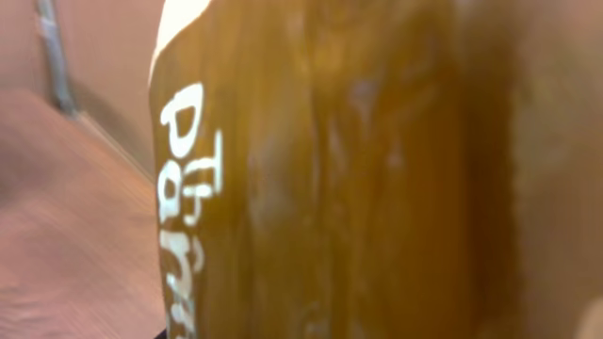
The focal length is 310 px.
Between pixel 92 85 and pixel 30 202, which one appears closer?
pixel 30 202

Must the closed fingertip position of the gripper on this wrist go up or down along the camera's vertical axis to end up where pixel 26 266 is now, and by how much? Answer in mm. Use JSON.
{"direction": "down", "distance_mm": 109}

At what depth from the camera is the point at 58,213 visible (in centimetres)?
52.3

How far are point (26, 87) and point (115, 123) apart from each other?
0.307 meters

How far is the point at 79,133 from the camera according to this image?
68.4 centimetres

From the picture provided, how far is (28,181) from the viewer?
551 mm

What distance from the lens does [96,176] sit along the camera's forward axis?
0.607m

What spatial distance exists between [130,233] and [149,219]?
0.041 meters

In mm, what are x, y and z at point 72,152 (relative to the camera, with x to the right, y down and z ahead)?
(-476, -34, 634)

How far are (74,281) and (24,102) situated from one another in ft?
1.671

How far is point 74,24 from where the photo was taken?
0.622 metres

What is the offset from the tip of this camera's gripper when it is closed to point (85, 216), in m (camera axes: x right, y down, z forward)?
(-0.376, 0.050, 0.439)

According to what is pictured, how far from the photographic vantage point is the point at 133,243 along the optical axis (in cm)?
52.3

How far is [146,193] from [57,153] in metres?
0.206

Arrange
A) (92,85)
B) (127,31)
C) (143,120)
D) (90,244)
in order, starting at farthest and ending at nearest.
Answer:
(92,85) → (143,120) → (127,31) → (90,244)

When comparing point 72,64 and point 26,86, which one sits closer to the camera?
point 72,64

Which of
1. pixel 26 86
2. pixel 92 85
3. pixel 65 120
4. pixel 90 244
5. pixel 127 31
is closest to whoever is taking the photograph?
pixel 90 244

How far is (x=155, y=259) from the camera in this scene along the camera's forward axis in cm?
51.4

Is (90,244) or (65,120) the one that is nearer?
(90,244)

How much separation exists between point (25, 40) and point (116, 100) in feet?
1.026

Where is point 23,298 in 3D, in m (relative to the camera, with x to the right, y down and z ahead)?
(-0.378, 0.178, 0.415)

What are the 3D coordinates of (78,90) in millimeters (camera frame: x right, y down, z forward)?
(-509, -178, 698)

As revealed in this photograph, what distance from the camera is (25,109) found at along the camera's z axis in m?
0.685

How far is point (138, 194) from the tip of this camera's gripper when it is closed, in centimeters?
60.2

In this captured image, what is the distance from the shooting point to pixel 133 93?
0.578 m

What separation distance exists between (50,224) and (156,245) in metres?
0.172
